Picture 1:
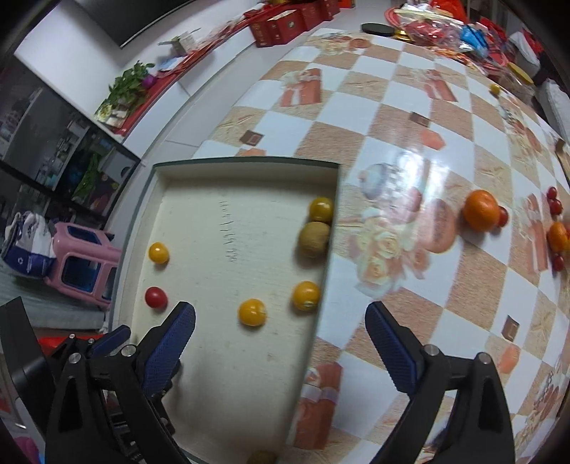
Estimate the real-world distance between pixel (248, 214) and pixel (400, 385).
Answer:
Around 0.178 meters.
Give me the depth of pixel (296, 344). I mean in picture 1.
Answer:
It's 0.161 meters away.
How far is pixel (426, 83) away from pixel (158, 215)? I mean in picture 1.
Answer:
Roughly 0.411 meters.
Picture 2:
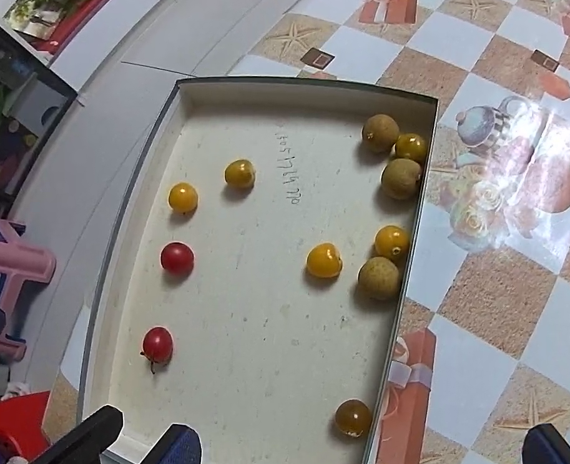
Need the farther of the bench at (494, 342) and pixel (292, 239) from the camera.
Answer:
That would be pixel (292, 239).
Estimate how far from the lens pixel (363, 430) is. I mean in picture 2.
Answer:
Looks like 0.198 meters.
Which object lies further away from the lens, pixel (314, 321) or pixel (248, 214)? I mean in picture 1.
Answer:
That's pixel (248, 214).
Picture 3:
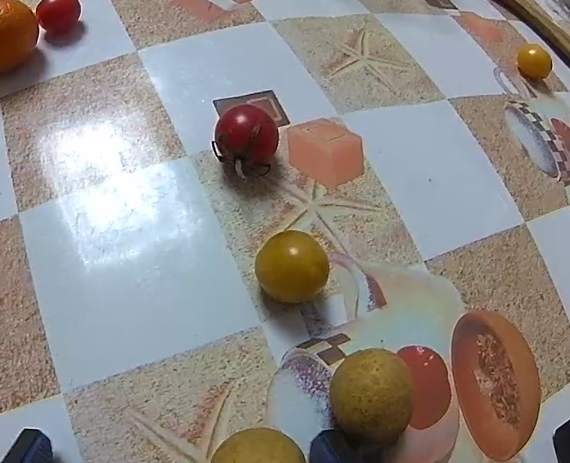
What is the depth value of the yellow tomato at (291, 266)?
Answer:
Roughly 0.121 meters from the viewpoint.
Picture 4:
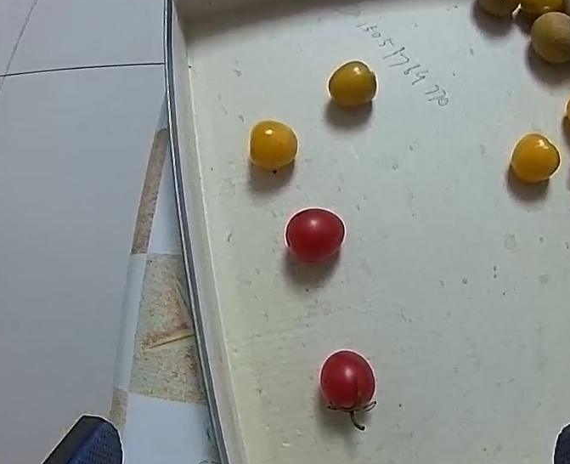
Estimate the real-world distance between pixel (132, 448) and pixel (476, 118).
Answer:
Close to 0.225 meters.
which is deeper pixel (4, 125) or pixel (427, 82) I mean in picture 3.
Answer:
Pixel (427, 82) is further.
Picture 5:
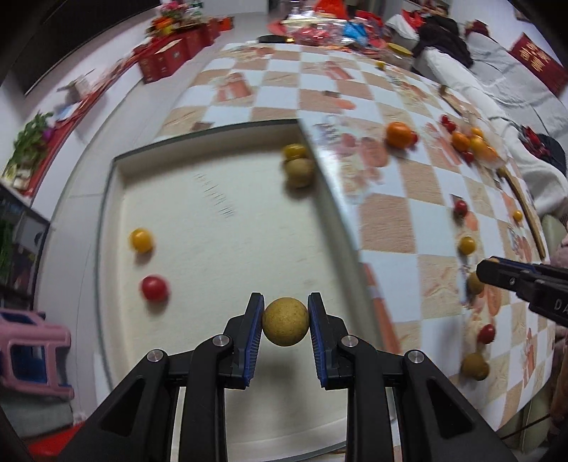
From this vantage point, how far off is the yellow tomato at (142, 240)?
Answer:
Somewhere near 0.157 meters.
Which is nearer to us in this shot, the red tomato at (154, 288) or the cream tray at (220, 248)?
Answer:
The red tomato sits closer.
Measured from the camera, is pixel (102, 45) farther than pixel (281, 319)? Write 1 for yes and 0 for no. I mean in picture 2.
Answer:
1
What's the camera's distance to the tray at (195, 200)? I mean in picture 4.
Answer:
Roughly 0.229 meters.
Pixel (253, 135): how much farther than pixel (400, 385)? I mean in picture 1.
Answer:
The gap is 0.172 meters.
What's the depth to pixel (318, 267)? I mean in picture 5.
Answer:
Close to 0.181 meters.
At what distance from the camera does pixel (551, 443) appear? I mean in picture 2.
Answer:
That's 0.070 meters.
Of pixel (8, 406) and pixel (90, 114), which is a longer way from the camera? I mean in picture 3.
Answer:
Pixel (90, 114) is further.
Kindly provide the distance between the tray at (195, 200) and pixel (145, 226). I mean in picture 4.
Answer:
Estimated: 0.039 meters.
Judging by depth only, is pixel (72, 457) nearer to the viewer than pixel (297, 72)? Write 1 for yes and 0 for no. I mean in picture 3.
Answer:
1
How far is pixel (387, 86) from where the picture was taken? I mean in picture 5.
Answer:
Close to 0.318 meters.
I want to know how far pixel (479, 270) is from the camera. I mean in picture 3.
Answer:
I'd say 0.156 meters.
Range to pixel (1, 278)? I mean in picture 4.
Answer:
0.902 meters from the camera.
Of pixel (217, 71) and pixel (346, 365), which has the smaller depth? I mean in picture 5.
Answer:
Closer: pixel (346, 365)
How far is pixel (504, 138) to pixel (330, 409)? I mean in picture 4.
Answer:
0.149 meters or so.
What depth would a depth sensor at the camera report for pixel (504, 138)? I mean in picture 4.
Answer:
Pixel (504, 138) sits about 0.232 meters away.
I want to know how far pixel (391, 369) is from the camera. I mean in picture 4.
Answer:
Somewhere near 0.212 meters.
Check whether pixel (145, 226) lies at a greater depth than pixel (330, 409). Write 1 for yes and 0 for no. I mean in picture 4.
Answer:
1
